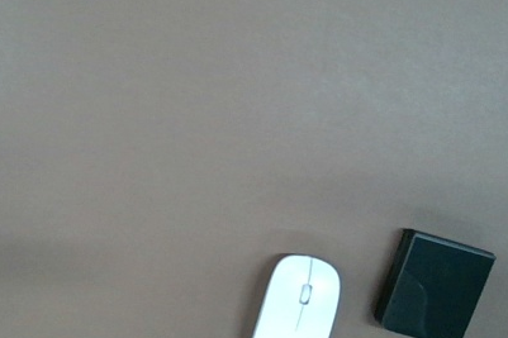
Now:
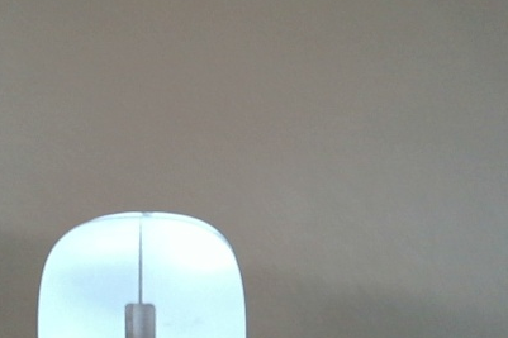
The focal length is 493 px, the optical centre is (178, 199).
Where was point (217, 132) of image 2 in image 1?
out of view
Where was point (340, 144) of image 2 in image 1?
out of view
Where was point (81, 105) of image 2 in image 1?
out of view
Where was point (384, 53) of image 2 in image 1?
out of view
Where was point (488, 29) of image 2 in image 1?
out of view
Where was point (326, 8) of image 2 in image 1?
out of view
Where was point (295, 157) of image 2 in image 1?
out of view
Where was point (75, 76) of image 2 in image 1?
out of view
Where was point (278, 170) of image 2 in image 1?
out of view
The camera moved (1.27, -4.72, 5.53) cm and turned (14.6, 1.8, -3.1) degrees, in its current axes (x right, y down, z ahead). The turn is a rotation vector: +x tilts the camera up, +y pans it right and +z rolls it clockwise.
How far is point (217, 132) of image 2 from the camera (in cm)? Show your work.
In image 1: out of view, so can't triangulate
Estimated depth: about 33.6 cm
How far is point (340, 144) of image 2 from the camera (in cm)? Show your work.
In image 1: out of view, so can't triangulate
Estimated depth: about 34.1 cm
